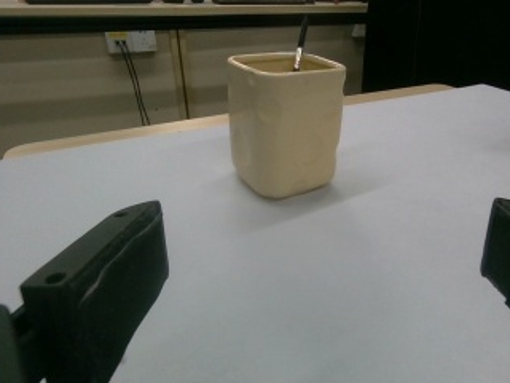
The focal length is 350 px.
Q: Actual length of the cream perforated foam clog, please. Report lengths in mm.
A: This photo doesn't show any cream perforated foam clog.
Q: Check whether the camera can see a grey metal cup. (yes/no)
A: No
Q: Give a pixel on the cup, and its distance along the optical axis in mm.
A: (287, 123), 264 millimeters
